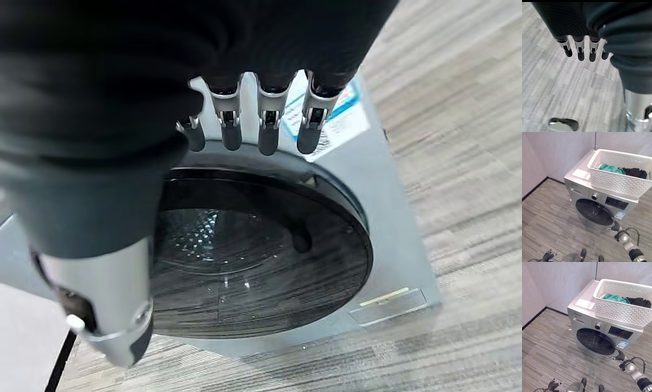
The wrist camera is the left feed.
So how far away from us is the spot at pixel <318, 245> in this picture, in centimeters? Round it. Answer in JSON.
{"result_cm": 33}
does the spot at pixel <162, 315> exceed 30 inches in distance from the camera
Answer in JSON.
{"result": false}
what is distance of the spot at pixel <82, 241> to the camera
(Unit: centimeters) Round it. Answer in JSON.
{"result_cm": 7}
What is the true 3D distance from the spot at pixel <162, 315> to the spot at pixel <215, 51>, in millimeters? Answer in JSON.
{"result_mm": 489}
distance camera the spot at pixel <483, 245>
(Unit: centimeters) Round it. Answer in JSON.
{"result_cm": 54}
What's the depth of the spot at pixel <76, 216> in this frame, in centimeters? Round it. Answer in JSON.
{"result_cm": 6}
